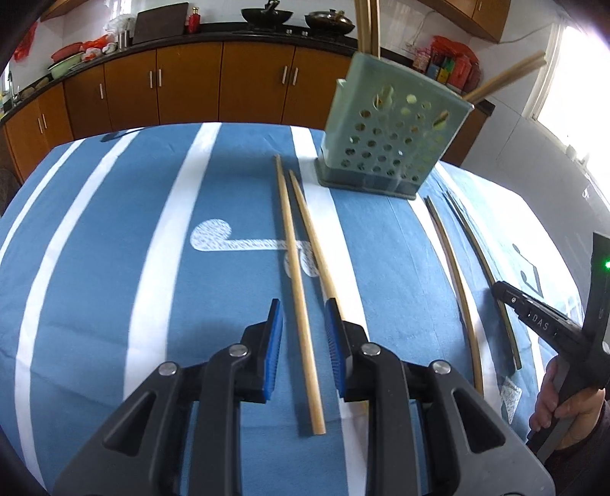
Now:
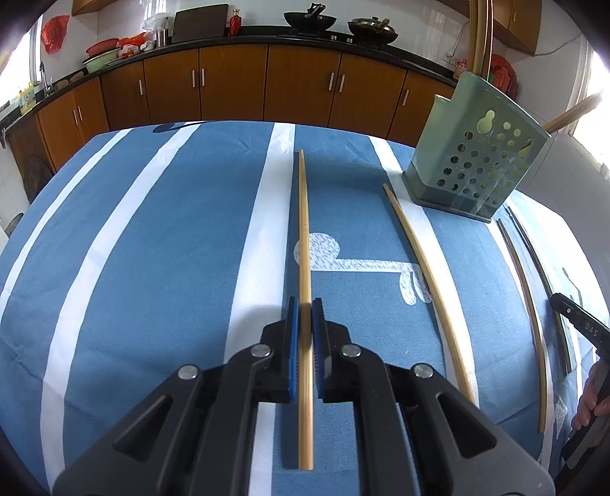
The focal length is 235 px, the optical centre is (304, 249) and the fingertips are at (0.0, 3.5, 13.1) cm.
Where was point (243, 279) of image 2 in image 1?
[150, 262]
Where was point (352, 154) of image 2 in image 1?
[268, 146]
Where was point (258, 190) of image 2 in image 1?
[173, 187]
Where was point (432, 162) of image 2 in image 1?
[332, 144]
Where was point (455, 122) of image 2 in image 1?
[349, 102]
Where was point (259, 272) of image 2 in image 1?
[162, 256]
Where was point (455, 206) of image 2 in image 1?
[367, 186]
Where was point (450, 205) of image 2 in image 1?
[362, 184]
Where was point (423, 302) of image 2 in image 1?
[308, 276]
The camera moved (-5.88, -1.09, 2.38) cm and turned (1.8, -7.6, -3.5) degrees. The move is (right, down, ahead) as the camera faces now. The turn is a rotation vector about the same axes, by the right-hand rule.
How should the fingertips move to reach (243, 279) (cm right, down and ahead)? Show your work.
In image 1: (150, 262)
Lens distortion: too large to triangulate
Estimated depth ≈ 14.0 cm
Right of the camera = (x − centre x) × depth / focal length = (243 − 304) × 14.0 / 235 = -3.6 cm
Down from the camera = (y − centre y) × depth / focal length = (279 − 249) × 14.0 / 235 = 1.8 cm
Offset = (right, down, depth) − fingertips = (-3.6, 1.8, 14.0) − (0.0, 3.5, 13.1) = (-3.6, -1.7, 0.9) cm
Between the fingers? maybe
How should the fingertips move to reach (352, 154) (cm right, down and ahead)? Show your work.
In image 1: (268, 146)
Lens distortion: too large to triangulate
Estimated depth ≈ 26.2 cm
Right of the camera ≈ 5.8 cm
Down from the camera ≈ -11.4 cm
Offset = (right, down, depth) − fingertips = (5.8, -11.4, 26.2) − (0.0, 3.5, 13.1) = (5.8, -14.9, 13.1) cm
Between the fingers? no
